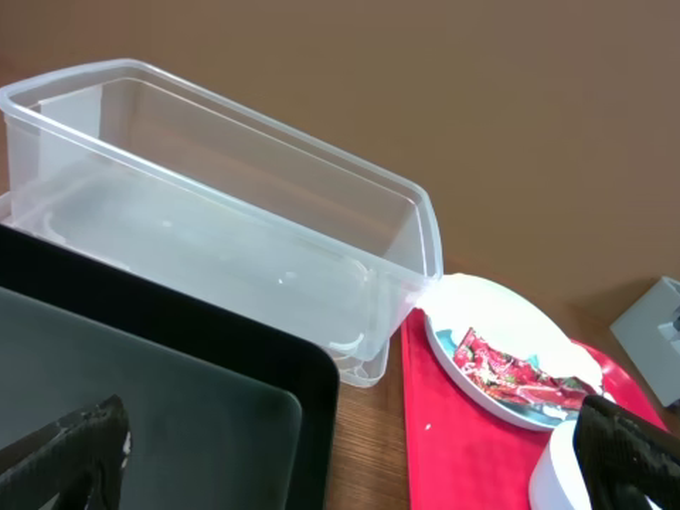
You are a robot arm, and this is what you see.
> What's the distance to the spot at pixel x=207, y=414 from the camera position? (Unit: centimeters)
28.0 cm
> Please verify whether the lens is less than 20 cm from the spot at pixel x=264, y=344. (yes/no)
No
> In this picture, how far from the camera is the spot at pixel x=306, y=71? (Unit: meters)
0.549 m
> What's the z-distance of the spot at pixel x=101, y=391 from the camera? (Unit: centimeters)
26.5 cm
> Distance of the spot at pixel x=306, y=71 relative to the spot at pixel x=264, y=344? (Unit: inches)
14.5 in
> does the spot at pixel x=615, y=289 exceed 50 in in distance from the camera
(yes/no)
No
